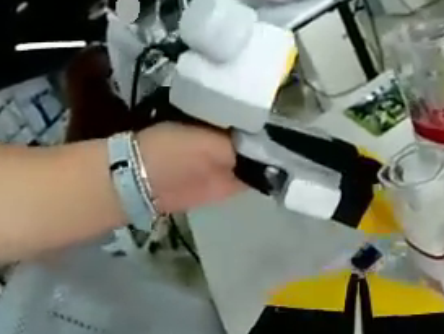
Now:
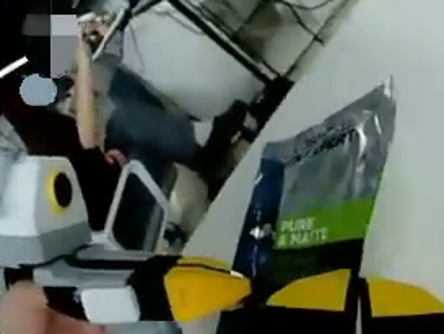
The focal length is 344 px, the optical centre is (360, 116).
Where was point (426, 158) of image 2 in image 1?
hidden
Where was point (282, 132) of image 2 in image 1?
hidden
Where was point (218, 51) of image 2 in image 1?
hidden
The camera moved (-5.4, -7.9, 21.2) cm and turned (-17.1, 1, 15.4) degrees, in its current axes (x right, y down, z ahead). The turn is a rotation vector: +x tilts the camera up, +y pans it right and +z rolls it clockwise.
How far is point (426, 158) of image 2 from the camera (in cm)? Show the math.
In image 1: hidden, so can't triangulate
Estimated depth ≈ 16.9 cm
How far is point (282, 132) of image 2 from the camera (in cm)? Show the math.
In image 1: hidden, so can't triangulate
Estimated depth ≈ 25.1 cm
